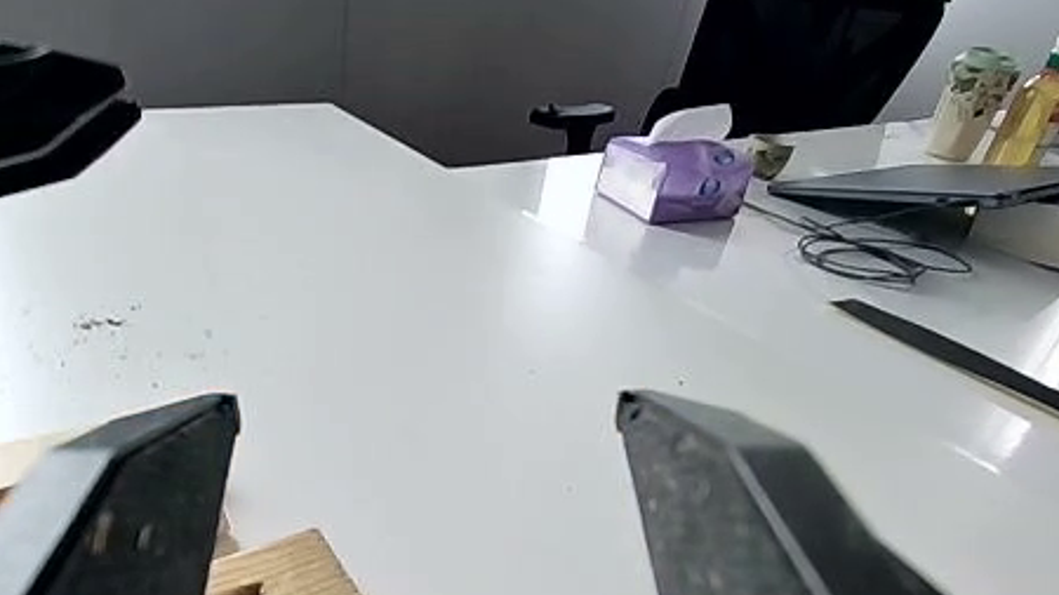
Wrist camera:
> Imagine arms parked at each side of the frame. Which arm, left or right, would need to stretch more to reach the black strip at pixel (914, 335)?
left
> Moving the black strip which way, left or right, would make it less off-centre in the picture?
left
